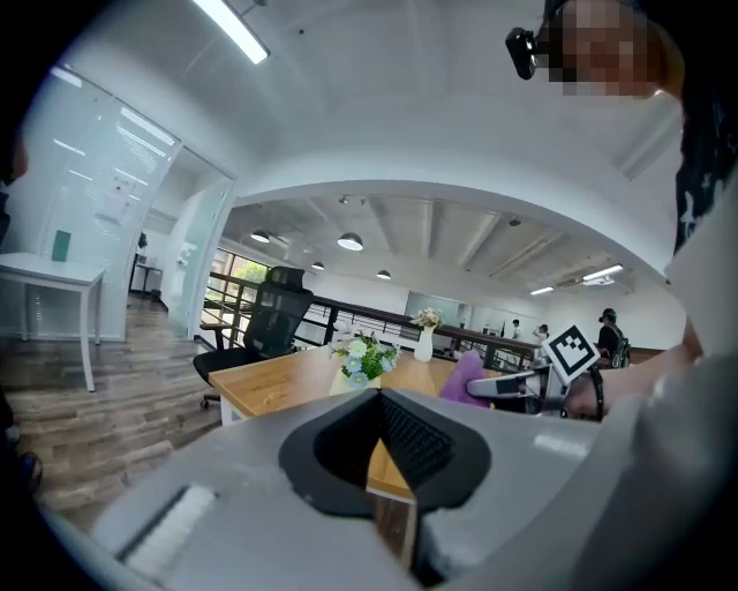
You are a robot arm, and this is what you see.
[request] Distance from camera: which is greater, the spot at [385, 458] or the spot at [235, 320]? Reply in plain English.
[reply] The spot at [235, 320], by depth.
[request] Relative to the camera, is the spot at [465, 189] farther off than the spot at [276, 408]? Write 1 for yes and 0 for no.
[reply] 1
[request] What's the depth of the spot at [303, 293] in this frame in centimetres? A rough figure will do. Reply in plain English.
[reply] The spot at [303, 293] sits about 123cm away.
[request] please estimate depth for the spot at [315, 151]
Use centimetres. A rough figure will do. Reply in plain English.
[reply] It's roughly 180cm from the lens.
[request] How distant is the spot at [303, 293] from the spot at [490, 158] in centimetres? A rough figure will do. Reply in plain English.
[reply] Just about 210cm.
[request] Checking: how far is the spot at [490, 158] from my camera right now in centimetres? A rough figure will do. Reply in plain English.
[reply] About 121cm.
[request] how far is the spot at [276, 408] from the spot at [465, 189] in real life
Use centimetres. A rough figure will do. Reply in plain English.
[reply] That's roughly 180cm.
